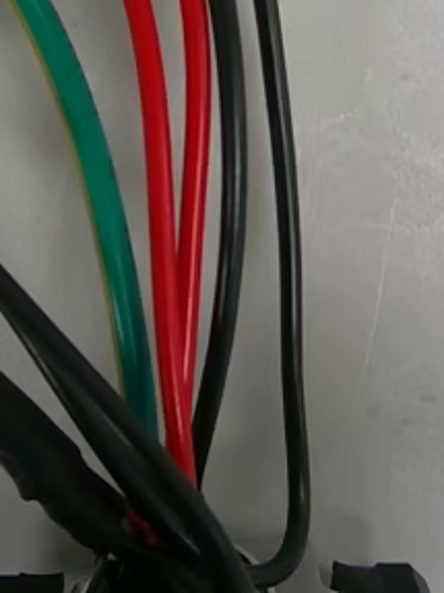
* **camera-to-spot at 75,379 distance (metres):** 0.084
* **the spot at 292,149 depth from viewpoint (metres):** 0.091
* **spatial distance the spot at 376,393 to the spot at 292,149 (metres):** 0.033
